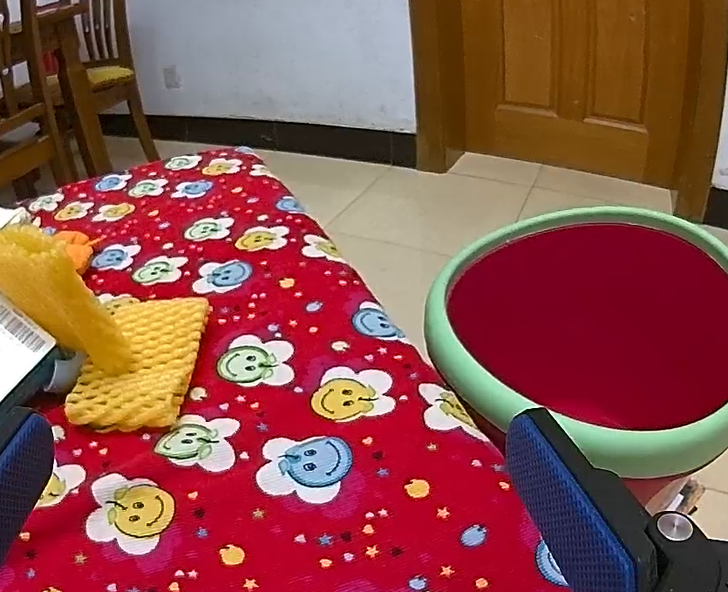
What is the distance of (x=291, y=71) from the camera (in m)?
1.831

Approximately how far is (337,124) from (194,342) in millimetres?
1748

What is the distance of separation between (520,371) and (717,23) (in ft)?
4.209

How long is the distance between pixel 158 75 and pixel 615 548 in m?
2.466

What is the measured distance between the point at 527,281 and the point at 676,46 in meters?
1.455

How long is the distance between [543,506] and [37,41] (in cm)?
147.5

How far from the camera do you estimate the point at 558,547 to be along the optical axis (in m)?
0.088

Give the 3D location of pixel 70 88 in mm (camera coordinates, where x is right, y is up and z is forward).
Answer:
(-850, 607, 1328)

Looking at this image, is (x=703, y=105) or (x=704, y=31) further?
(x=703, y=105)

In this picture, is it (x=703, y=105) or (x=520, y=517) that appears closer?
(x=520, y=517)

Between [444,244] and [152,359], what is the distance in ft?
4.040

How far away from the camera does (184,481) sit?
0.675 ft

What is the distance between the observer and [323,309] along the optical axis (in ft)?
0.979

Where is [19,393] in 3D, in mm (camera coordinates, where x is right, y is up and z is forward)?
(-164, -51, 220)

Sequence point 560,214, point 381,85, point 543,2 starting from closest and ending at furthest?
point 560,214 < point 543,2 < point 381,85

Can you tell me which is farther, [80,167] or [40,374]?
[80,167]

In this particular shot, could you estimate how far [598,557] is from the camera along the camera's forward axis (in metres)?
0.073

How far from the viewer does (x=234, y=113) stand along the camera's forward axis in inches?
80.93

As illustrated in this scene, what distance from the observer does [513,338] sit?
474mm

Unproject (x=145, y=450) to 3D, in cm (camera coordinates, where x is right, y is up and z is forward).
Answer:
(-9.5, -7.1, 22.0)

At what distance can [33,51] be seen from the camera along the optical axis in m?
1.085

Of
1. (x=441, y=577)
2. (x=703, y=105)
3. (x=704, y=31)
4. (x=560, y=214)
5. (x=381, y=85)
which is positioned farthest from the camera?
(x=381, y=85)

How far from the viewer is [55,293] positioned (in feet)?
0.656
